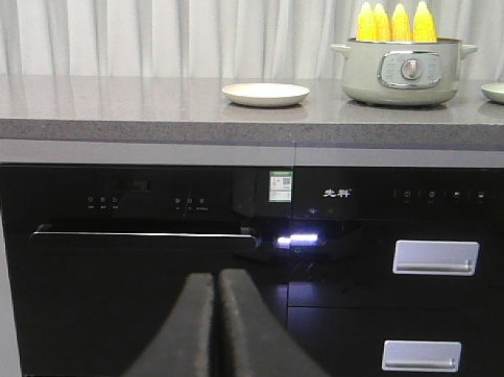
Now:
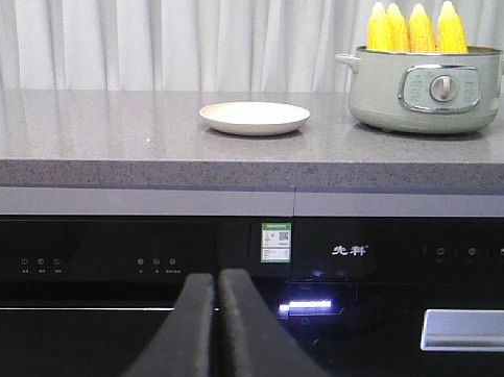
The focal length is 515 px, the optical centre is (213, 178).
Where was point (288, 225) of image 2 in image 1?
[290, 173]
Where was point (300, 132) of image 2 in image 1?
[301, 105]
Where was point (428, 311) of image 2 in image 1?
[398, 242]
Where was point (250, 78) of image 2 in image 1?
[263, 66]
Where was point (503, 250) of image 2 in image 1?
[456, 193]
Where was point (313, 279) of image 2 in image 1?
[309, 215]
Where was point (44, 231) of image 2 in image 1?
[105, 176]
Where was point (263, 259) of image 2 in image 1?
[271, 200]
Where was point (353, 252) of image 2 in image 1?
[339, 194]
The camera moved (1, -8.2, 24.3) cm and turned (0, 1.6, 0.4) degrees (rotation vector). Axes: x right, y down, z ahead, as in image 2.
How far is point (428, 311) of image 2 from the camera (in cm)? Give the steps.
Same point in image 1: (398, 242)
Lens distortion: small
Without the rotation = (398, 242) rotated by (0, -1.6, -0.4) degrees = (382, 240)
Parallax in y = 240 - 311 = -71 px
Pixels from centre = 240 - 178 = 62 px
Depth = (focal length * move down - pixels from centre * move ahead) / parallax = (515 * (-8.2) - 62 * 24.3) / (-71) = (-4223 - 1506.6) / (-71) = -5729.6 / (-71) = 80.7 cm
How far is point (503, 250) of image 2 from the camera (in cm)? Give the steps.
Same point in image 1: (456, 193)
Lens distortion: small
Without the rotation = (456, 193) rotated by (0, -1.6, -0.4) degrees = (439, 191)
Parallax in x = 439 - 503 = -64 px
Pixels from centre = 439 - 213 = 226 px
Depth = (focal length * move right - pixels from centre * move ahead) / parallax = (515 * 1 - 226 * 24.3) / (-64) = (515 - 5491.8) / (-64) = -4976.8 / (-64) = 77.8 cm
